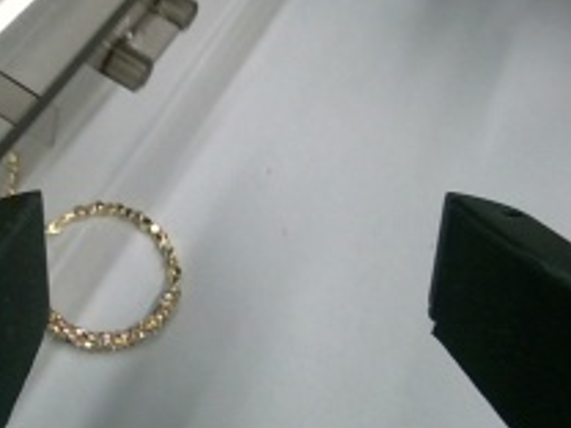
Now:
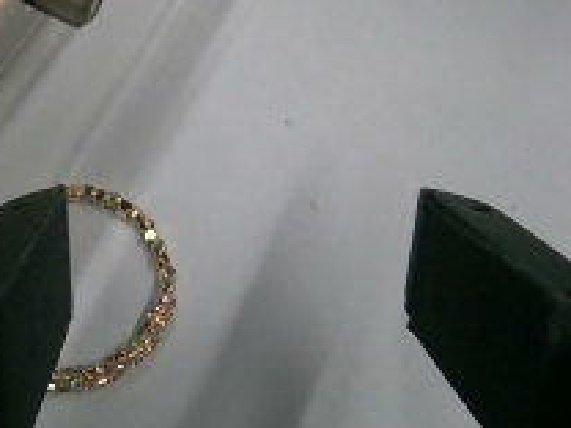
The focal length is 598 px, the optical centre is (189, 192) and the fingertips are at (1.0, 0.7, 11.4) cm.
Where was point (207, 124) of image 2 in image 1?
[208, 168]
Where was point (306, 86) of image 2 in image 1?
[283, 145]
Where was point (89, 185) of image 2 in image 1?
[120, 204]
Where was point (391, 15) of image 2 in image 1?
[348, 97]
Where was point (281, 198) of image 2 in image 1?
[262, 226]
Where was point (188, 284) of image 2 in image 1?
[191, 281]
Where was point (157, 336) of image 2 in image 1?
[167, 316]
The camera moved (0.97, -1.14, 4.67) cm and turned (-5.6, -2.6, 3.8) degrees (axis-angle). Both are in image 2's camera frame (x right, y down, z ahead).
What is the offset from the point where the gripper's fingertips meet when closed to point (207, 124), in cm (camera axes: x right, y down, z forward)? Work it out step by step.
Match in image 1: (208, 168)
Lens distortion: small
Without the rotation = (208, 168) rotated by (5.6, 2.6, -3.8) degrees = (232, 107)
Disparity in x = 232 − 207 = 25 px
Pixels from centre = 232 − 189 = 43 px
Depth = (focal length × move right − pixels from centre × move ahead) / disparity = (598 × 0.97 − 43 × 4.67) / 25 = (580.06 − 200.81) / 25 = 379.25 / 25 = 15.2 cm
Right of the camera = (x − centre x) × depth / focal length = (207 − 189) × 15.2 / 598 = 0.5 cm
Down from the camera = (y − centre y) × depth / focal length = (124 − 192) × 15.2 / 598 = -1.7 cm
From the fingertips = (right, down, depth) − fingertips = (0.5, -1.7, 15.2) − (1.0, 0.7, 11.4) = (-0.5, -2.4, 3.8) cm
Is that point where the fingertips would close? no
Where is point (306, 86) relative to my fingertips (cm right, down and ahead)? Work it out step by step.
Match in image 1: (283, 145)
Lens distortion: small
Without the rotation = (283, 145) rotated by (5.6, 2.6, -3.8) degrees = (307, 78)
Disparity in y = 78 − 86 = -8 px, too small to triangulate
Depth ≈ 15.4 cm
Right of the camera = (x − centre x) × depth / focal length = (306 − 189) × 15.4 / 598 = 3.0 cm
Down from the camera = (y − centre y) × depth / focal length = (86 − 192) × 15.4 / 598 = -2.7 cm
From the fingertips = (right, down, depth) − fingertips = (3.0, -2.7, 15.4) − (1.0, 0.7, 11.4) = (2.0, -3.4, 4.0) cm
Is that point where the fingertips would close? no
